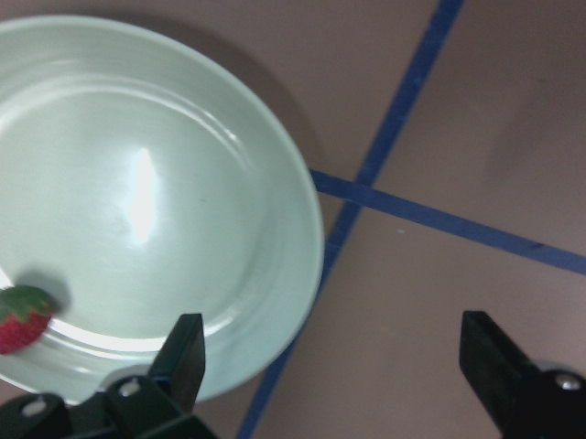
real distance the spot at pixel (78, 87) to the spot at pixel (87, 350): 141 millimeters
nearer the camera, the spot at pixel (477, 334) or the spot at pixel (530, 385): the spot at pixel (530, 385)
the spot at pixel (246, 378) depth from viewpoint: 222 millimeters
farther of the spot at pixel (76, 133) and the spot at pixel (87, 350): the spot at pixel (87, 350)
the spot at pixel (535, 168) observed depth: 200 millimeters
